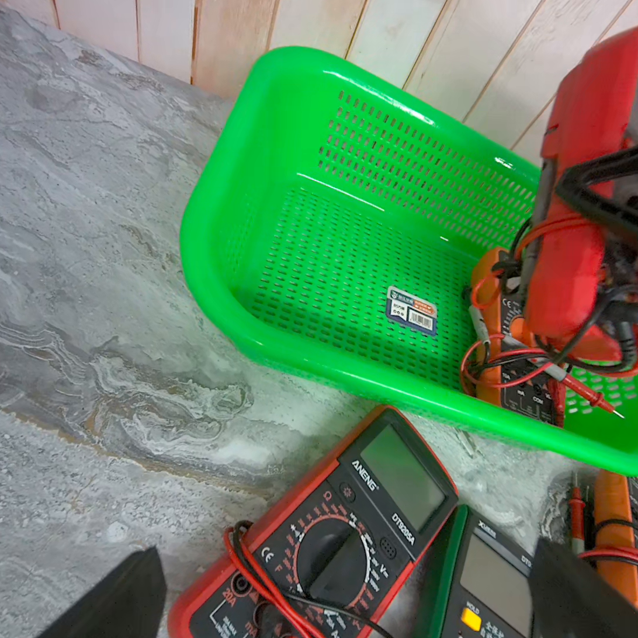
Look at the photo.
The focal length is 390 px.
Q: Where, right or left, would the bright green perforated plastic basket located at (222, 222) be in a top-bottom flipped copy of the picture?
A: left
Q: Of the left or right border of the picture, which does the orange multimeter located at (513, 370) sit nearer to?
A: right
